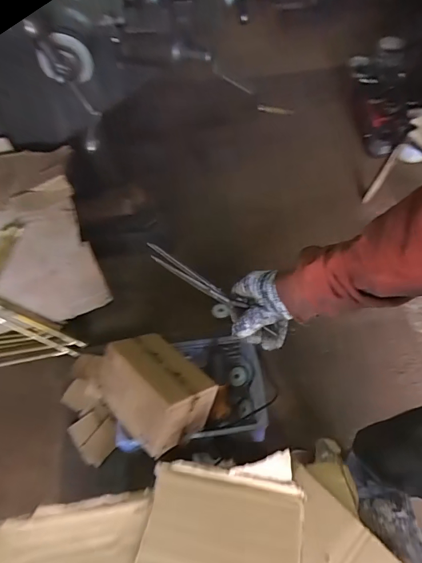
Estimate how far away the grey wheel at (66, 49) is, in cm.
62.4
